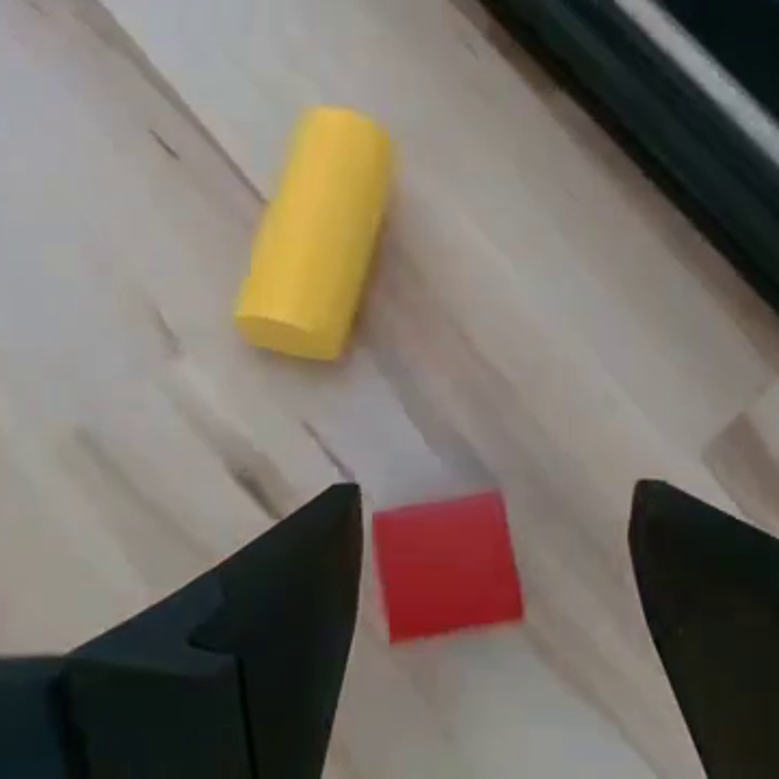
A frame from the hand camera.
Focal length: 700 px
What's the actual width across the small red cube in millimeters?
30 millimetres.

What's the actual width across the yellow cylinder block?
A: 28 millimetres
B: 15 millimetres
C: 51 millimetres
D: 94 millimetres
A: 28 millimetres

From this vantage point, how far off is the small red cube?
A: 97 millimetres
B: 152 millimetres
B: 152 millimetres

